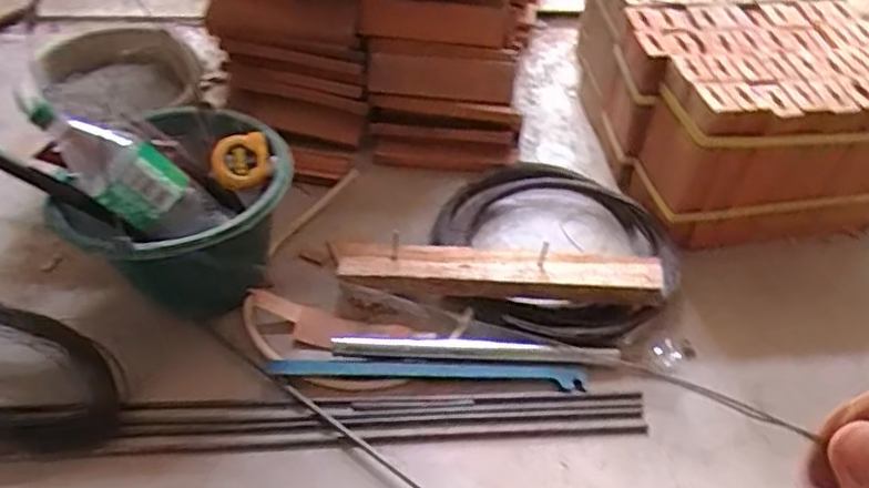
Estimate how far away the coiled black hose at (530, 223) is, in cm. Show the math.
Edges: (431, 244), (674, 245)
True size ≈ 35.7 cm
Size in the image = √((674 − 431)² + (245 − 244)²) = 243 px
Focal length ≈ 710 px
Distance from the camera = focal length × true size ÷ size in the image = 710 × 35.7 ÷ 243 = 104.3 cm
